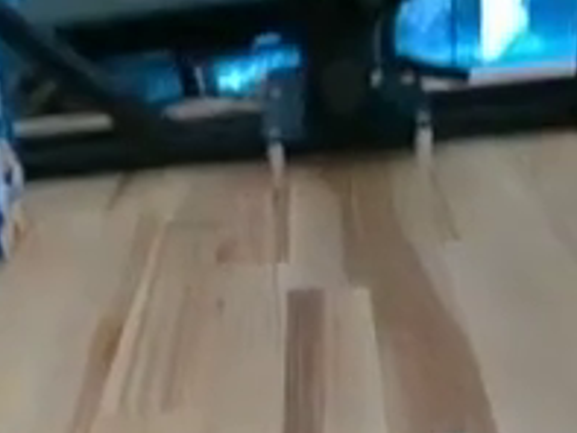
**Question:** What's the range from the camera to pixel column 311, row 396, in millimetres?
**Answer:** It's 437mm away.

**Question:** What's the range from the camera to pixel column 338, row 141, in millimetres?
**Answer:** It's 740mm away.

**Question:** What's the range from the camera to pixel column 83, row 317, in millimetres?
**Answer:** It's 531mm away.

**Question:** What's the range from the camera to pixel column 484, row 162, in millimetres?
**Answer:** It's 698mm away.

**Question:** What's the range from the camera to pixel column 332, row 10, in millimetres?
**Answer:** It's 699mm away.

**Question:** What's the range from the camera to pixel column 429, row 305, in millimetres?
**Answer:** It's 509mm away.

